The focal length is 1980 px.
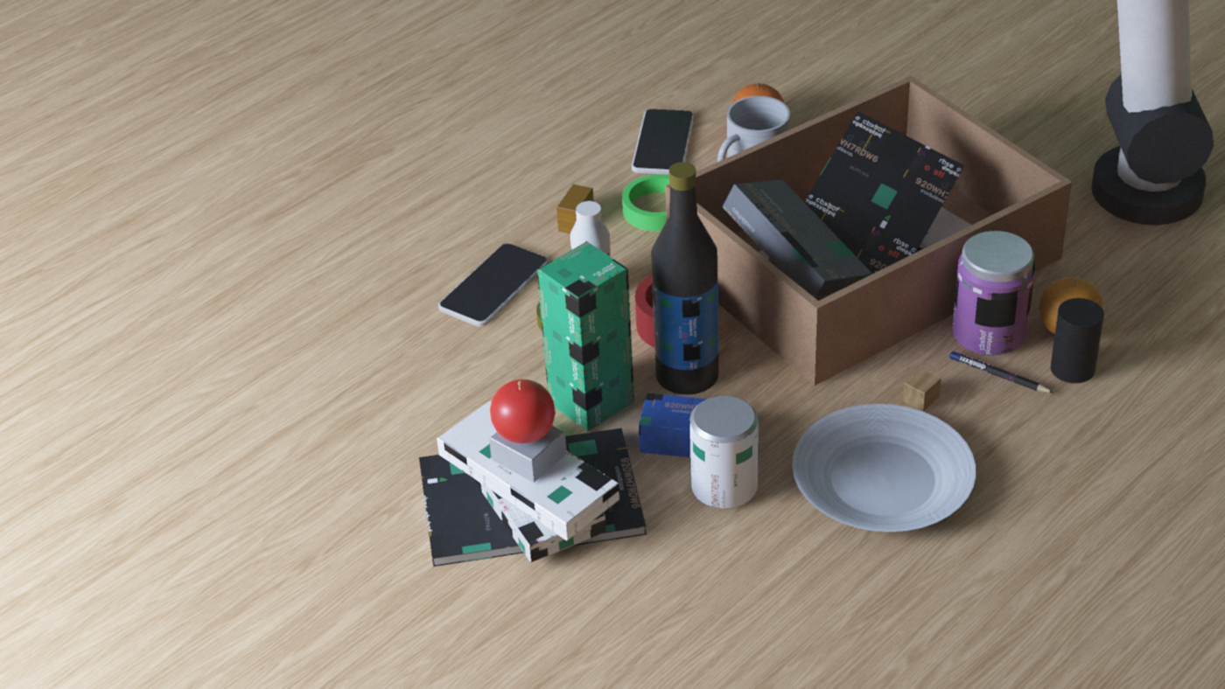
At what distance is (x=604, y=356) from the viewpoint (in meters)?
2.26

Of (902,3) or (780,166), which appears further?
(902,3)

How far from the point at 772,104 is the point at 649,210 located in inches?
8.81

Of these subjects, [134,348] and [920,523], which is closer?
[920,523]

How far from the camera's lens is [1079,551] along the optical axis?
2.14 meters

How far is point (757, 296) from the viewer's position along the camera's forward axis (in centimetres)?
238.3

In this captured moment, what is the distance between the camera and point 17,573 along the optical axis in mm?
2179

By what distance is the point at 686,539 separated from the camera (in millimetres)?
2173

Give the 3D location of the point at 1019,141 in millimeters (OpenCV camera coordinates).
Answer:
(557, -278, 2710)

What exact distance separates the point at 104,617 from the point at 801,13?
1431 millimetres

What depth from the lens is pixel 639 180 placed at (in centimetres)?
263.8

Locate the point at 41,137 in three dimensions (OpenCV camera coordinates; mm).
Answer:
(-812, -294, 2818)

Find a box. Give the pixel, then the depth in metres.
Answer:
[542,499], 2.135 metres

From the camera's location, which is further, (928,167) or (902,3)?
(902,3)

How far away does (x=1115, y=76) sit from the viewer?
9.247 ft

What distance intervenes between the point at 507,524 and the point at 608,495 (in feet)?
0.39

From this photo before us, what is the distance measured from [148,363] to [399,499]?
0.41m

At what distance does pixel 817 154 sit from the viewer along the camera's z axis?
2589 millimetres
